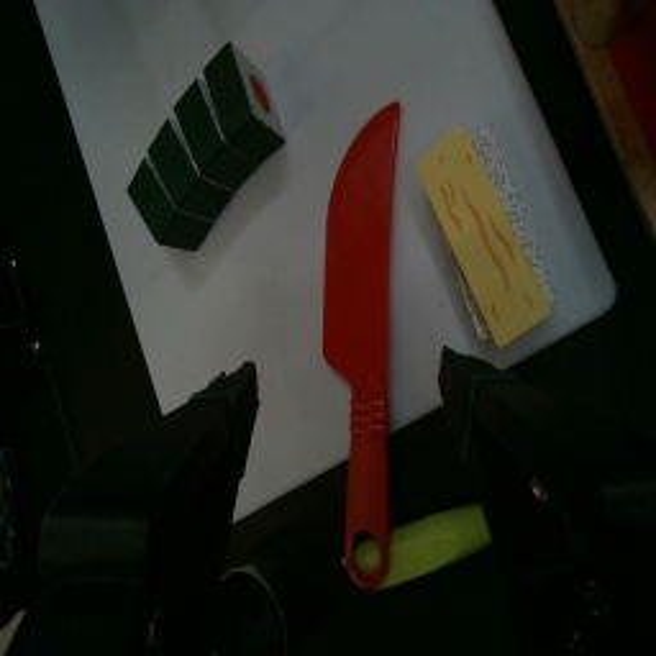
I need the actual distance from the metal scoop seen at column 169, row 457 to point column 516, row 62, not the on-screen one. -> No metal scoop in view, so I can't say.
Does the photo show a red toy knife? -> Yep
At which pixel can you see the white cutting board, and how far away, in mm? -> column 283, row 360, 240 millimeters
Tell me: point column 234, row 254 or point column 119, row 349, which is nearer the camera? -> That would be point column 234, row 254.
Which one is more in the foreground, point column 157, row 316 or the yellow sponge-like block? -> The yellow sponge-like block is in front.
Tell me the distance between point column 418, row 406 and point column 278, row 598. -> I get 110 millimeters.
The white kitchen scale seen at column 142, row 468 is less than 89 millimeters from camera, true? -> This image doesn't seem to have a white kitchen scale in it.
